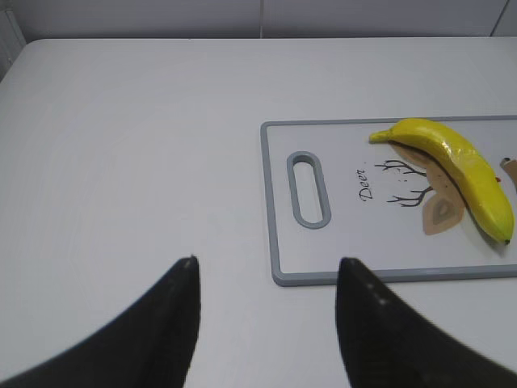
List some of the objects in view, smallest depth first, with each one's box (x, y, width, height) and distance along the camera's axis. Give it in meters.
yellow banana: [369, 118, 145, 126], 0.419 m
white cutting board: [262, 117, 255, 168], 0.420 m

